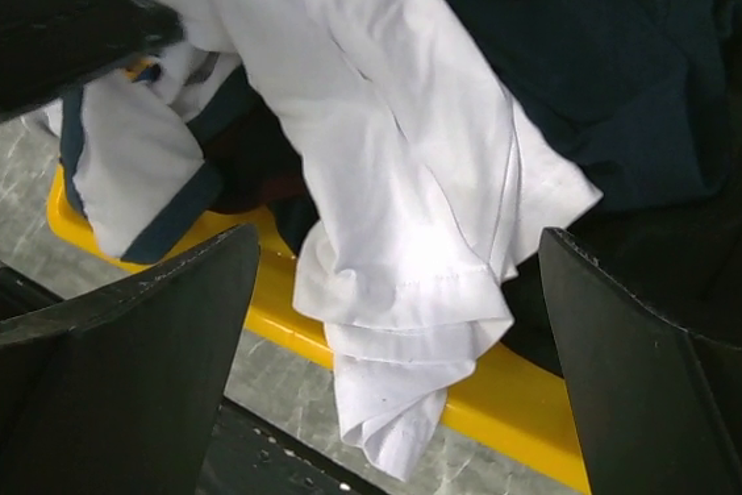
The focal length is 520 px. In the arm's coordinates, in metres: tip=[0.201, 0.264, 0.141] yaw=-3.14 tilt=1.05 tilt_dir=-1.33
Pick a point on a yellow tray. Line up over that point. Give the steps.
Yellow tray: at (513, 408)
Spot straight below the gripper: (474, 241)
Gap right in the image ≈ 0.016 m
Gap up in the image ≈ -0.068 m
Image right, in the arm's axes = (cos(yaw), sin(yaw)) = (cos(-3.14), sin(-3.14)) = (-1.000, -0.002)
Image up, in the arm's axes = (-sin(yaw), cos(yaw)) = (0.002, -1.000)
Move = gap right × image right + gap up × image up = 0.016 × (-1.000, -0.002) + (-0.068) × (0.002, -1.000) = (-0.016, 0.068) m
New position = tip + move = (0.201, 0.264) + (-0.016, 0.068) = (0.185, 0.332) m
Length of the move = √((-0.016)² + 0.068²) = 0.070 m
Lined up before the move (within 0.02 m)? 0.070 ≥ 0.02, so no
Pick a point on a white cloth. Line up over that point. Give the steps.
White cloth: at (437, 186)
Spot straight below the gripper: (474, 241)
Gap right in the image ≈ -0.015 m
Gap up in the image ≈ 0.024 m
Image right, in the arm's axes = (cos(yaw), sin(yaw)) = (cos(-3.14), sin(-3.14)) = (-1.000, -0.002)
Image up, in the arm's axes = (-sin(yaw), cos(yaw)) = (0.002, -1.000)
Move = gap right × image right + gap up × image up = -0.015 × (-1.000, -0.002) + 0.024 × (0.002, -1.000) = (0.015, -0.024) m
New position = tip + move = (0.201, 0.264) + (0.015, -0.024) = (0.216, 0.240) m
Length of the move = √(0.015² + (-0.024)²) = 0.028 m
Lined up before the move (within 0.02 m)? 0.028 ≥ 0.02, so no
